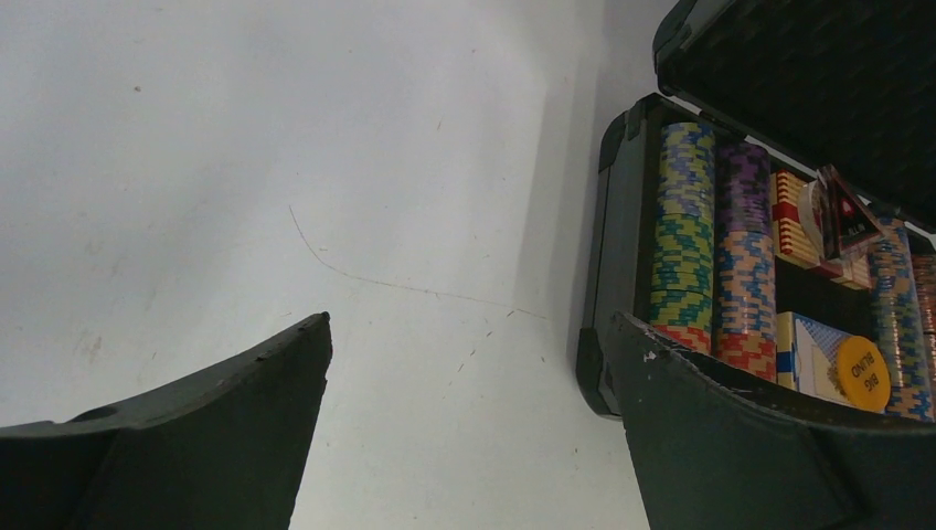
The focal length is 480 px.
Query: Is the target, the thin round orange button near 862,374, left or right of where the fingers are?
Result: right
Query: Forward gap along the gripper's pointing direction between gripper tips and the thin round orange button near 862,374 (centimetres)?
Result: 6.1 centimeters
